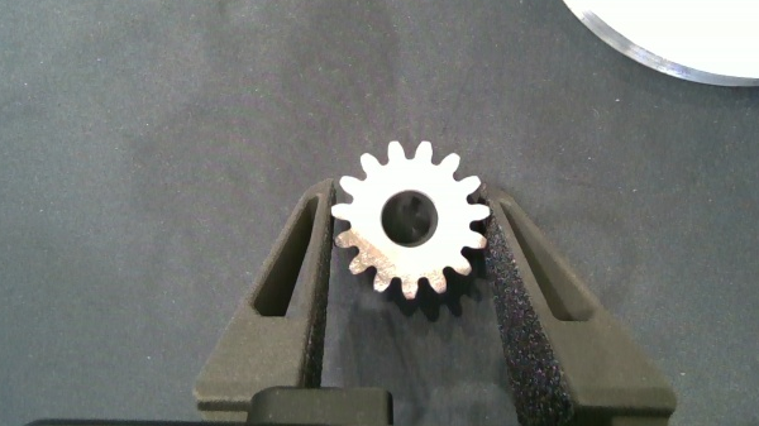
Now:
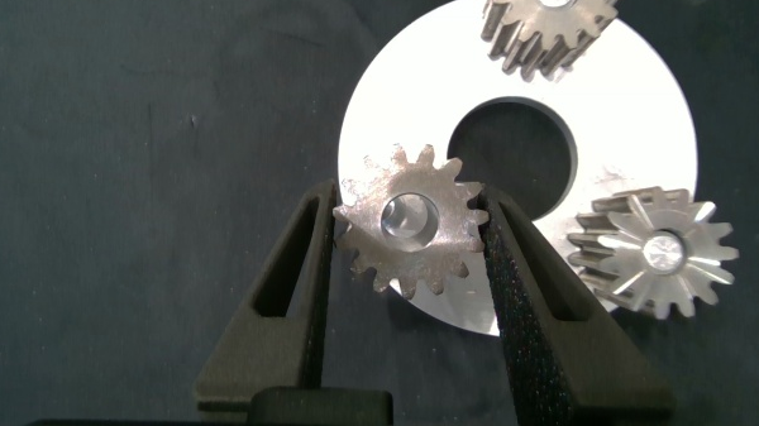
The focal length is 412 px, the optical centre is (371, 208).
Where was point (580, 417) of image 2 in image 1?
on the gripper
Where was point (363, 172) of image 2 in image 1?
moved
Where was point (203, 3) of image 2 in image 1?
out of view
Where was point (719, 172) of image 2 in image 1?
out of view
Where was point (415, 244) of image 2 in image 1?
moved
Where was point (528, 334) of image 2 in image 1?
on the gripper
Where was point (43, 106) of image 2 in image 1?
out of view
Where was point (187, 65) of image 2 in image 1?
out of view
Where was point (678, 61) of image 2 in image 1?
out of view
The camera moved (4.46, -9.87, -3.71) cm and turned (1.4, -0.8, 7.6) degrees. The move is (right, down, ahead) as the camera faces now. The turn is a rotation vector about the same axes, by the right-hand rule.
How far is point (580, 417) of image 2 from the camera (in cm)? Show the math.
In image 1: it moves with the camera, so can't triangulate
Estimated depth ≈ 6.4 cm
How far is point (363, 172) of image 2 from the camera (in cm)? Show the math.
In image 1: it moved, so can't triangulate
Estimated depth ≈ 10.6 cm
